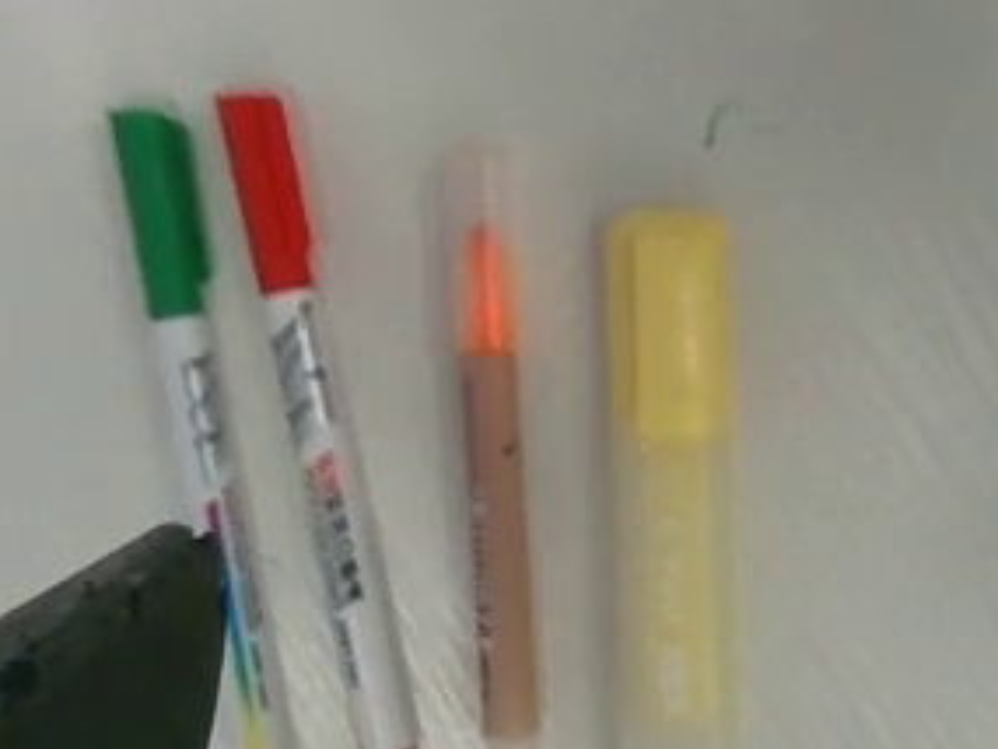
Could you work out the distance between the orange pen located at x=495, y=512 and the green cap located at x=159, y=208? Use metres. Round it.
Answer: 0.09 m
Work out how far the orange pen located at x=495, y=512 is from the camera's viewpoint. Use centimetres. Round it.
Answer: 29 cm
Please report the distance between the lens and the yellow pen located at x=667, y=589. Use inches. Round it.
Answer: 12 in
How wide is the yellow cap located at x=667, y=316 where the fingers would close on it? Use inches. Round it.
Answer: 1 in
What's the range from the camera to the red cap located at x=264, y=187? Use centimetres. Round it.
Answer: 29 cm
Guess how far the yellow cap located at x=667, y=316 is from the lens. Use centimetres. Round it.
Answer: 30 cm
